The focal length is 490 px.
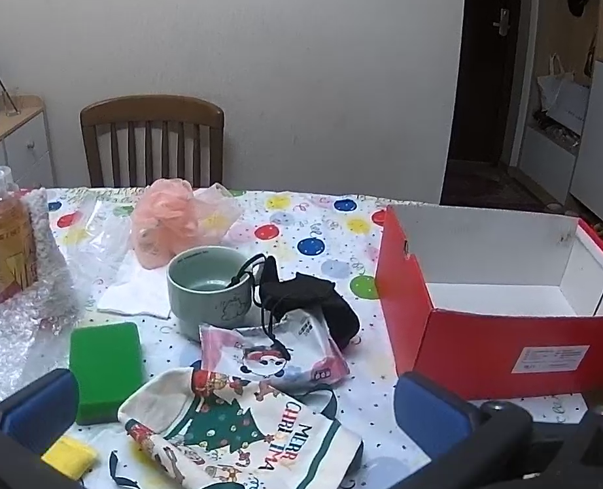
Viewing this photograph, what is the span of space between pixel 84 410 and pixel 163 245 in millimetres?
263

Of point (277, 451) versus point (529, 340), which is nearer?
point (277, 451)

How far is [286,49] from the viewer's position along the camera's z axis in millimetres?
1290

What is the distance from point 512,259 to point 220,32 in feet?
3.35

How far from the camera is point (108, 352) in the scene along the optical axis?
16.14 inches

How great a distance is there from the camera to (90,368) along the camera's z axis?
389 millimetres

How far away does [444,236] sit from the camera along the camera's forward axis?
0.56m

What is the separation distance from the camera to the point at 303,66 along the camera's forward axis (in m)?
1.32

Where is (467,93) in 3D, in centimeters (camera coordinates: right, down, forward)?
(108.1, -96.0, 289.5)

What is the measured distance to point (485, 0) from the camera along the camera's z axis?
261.6cm

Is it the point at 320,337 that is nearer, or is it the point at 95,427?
the point at 95,427

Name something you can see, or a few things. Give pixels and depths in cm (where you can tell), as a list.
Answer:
- sponge [107, 371]: 38.9 cm
- chair [152, 140]: 135.6 cm
- dark bag [305, 303]: 45.4 cm
- mug [210, 290]
- printed pouch [273, 355]: 43.1 cm
- box [511, 332]: 37.6 cm

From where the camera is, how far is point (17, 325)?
1.302 ft

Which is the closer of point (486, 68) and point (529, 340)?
point (529, 340)

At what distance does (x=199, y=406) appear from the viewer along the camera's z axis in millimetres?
394

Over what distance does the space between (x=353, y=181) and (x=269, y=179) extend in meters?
0.26

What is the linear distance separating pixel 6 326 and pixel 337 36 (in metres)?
1.17

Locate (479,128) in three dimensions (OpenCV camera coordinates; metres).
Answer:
(1.184, -0.761, 3.015)
